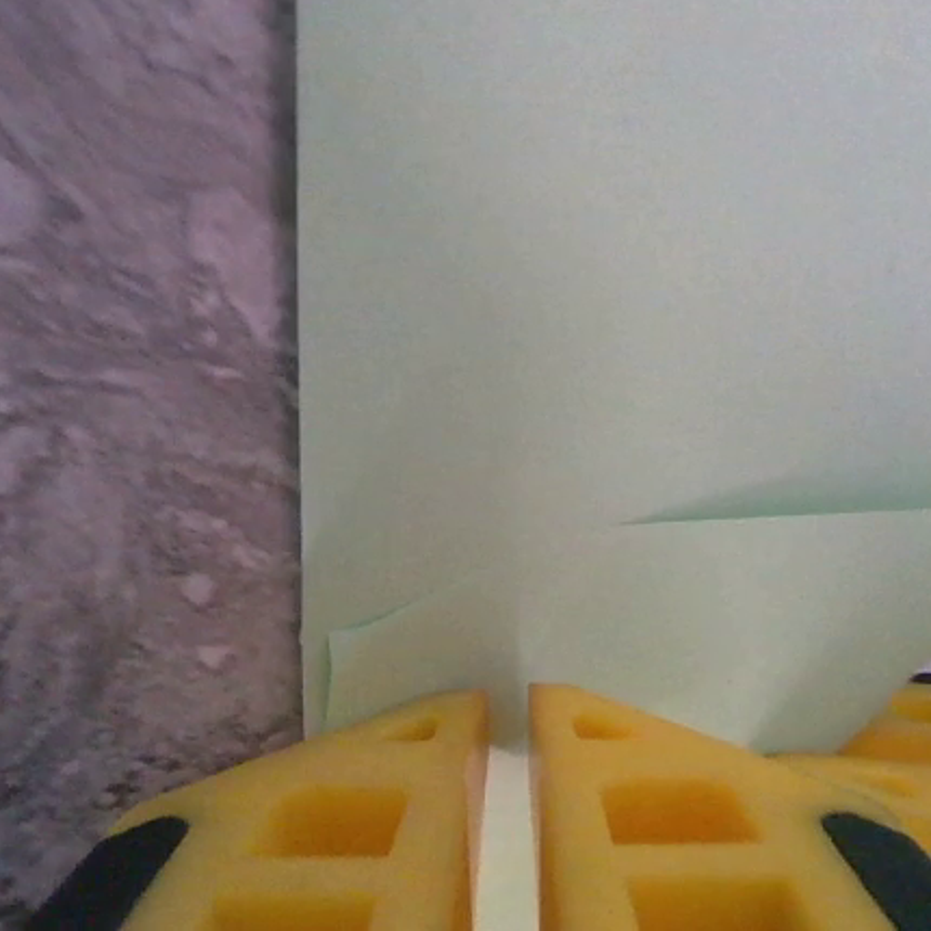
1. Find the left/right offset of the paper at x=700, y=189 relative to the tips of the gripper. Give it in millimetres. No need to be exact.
right 19 mm
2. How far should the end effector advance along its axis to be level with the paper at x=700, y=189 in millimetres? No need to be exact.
15 mm
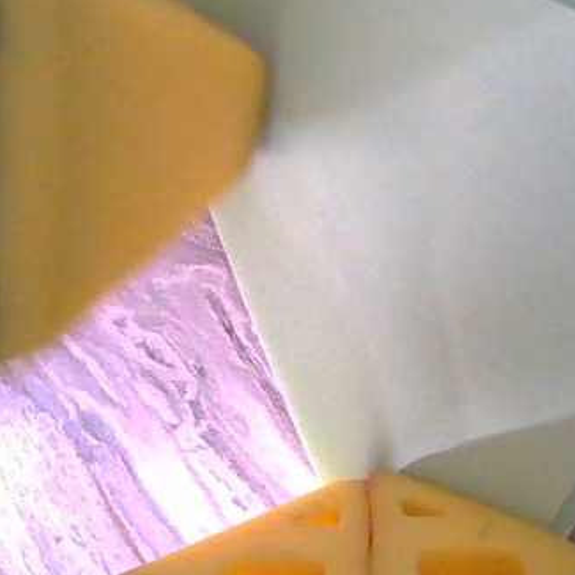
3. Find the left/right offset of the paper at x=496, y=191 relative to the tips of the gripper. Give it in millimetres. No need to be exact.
right 12 mm
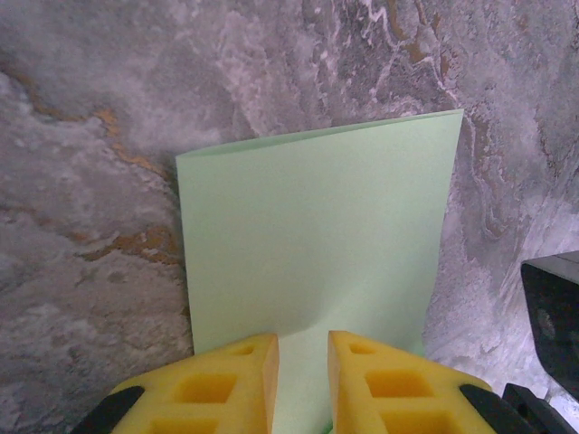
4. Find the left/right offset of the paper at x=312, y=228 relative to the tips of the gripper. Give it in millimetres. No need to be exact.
right 3 mm
